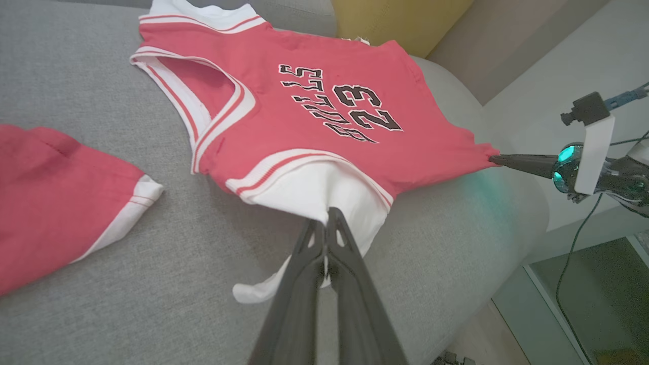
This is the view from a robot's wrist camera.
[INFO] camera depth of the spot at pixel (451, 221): 32.7 cm
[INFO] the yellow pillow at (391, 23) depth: 60.3 cm
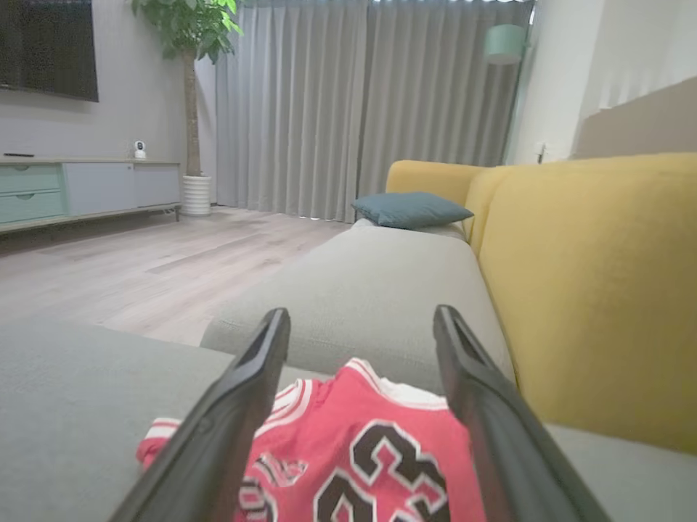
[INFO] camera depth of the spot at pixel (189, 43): 315.7 cm
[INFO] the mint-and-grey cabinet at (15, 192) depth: 190.2 cm
